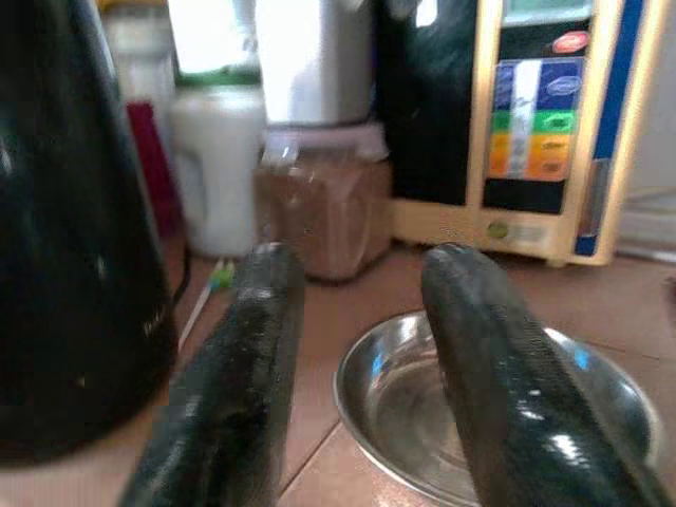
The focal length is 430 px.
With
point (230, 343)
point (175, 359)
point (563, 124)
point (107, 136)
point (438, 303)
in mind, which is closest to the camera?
point (230, 343)

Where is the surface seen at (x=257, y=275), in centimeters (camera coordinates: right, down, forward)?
(-1.7, 0.5, 8.8)

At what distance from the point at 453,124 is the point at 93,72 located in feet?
0.978

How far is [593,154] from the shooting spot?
1.181ft

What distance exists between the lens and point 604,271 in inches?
16.81

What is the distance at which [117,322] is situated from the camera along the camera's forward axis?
0.796ft

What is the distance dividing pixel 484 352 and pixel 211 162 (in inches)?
15.91

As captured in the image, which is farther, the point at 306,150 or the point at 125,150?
the point at 306,150

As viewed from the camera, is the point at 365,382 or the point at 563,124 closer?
the point at 365,382

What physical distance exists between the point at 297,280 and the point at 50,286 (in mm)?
181

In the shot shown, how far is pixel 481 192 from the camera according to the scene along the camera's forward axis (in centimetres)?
41.0

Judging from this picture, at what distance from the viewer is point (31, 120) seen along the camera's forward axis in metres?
0.204

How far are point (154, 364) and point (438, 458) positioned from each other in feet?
0.590

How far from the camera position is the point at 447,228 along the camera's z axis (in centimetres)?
43.7

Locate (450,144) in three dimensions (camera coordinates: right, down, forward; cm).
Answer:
(10.7, -10.5, 40.9)

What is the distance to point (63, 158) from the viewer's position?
21.6 centimetres

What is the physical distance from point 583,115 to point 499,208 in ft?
0.342

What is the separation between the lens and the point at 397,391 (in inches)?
10.32

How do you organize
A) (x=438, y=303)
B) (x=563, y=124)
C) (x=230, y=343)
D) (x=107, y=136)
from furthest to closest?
(x=563, y=124)
(x=107, y=136)
(x=438, y=303)
(x=230, y=343)

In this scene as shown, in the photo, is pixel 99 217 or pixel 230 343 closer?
pixel 230 343

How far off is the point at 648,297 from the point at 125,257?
0.426 meters

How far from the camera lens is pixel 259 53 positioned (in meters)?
0.410

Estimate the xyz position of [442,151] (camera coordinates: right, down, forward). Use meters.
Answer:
(0.101, -0.099, 0.415)
